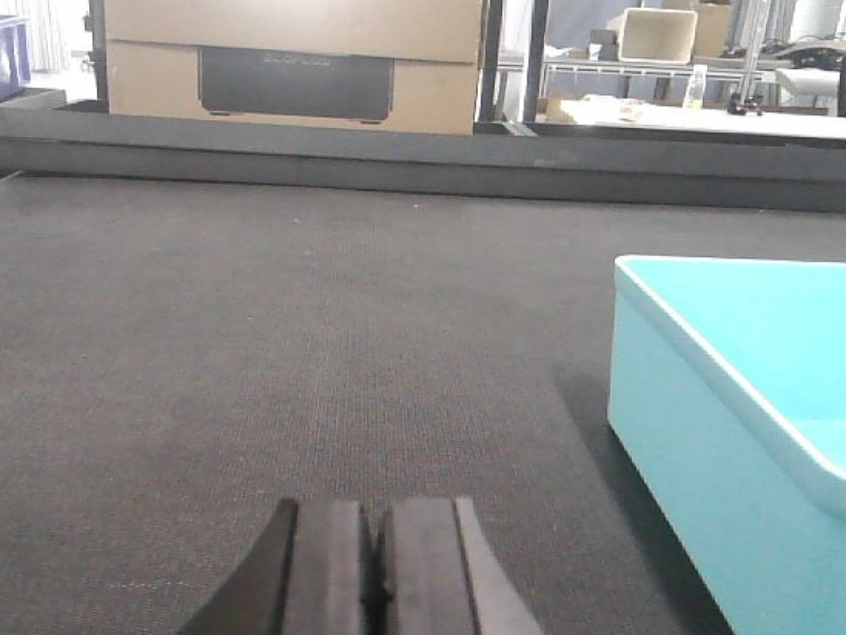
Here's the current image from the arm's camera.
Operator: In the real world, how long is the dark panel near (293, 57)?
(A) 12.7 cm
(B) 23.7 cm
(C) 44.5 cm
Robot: B
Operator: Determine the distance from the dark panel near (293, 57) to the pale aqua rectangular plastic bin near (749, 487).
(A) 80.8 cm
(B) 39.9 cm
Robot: A
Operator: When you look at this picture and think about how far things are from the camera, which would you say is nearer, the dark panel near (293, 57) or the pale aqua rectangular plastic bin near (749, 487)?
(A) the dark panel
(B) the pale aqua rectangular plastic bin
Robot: B
